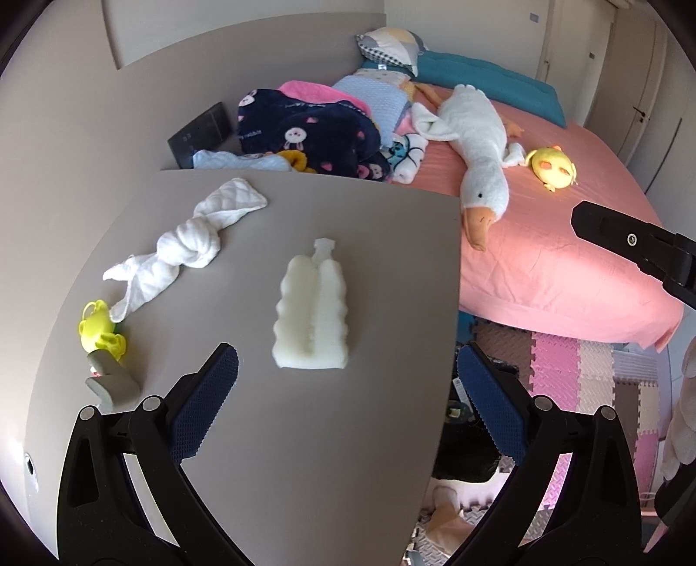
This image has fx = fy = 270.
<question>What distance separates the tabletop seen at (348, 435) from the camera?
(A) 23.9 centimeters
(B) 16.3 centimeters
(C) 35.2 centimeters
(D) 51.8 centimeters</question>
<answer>B</answer>
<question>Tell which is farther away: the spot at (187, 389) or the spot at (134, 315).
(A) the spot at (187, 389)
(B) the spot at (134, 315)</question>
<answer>B</answer>
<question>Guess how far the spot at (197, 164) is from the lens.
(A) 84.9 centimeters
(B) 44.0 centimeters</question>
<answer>B</answer>
